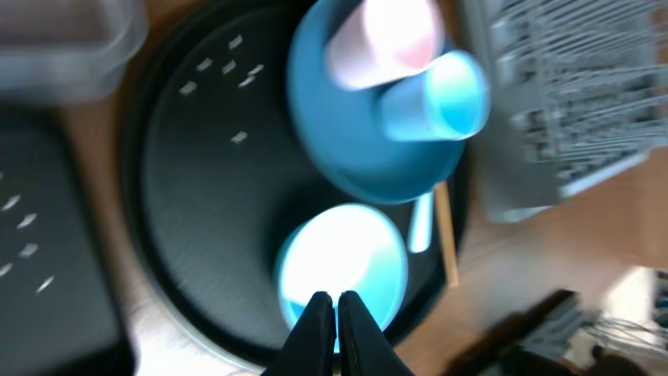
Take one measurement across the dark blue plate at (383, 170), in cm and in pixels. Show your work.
True span ≈ 18.4 cm
Opposite edges: (298, 29), (420, 196)
Span in the image = √((420 − 298)² + (196 − 29)²) = 207 px
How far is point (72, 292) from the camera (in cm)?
22.6
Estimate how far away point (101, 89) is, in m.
0.239
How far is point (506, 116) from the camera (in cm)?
39.6
